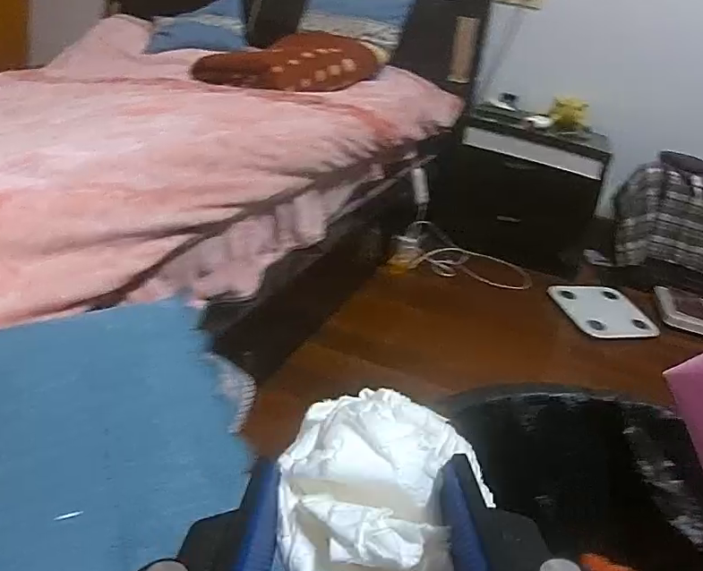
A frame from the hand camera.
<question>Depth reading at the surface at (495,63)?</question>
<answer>1.94 metres</answer>
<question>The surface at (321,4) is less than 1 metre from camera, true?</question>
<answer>no</answer>
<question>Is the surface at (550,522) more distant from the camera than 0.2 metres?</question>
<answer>yes</answer>
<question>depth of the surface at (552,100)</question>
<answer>1.91 metres</answer>
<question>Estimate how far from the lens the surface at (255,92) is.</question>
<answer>1.39 metres</answer>
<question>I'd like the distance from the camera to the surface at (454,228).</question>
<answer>1.88 metres</answer>
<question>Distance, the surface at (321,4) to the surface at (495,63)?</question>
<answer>0.71 metres</answer>
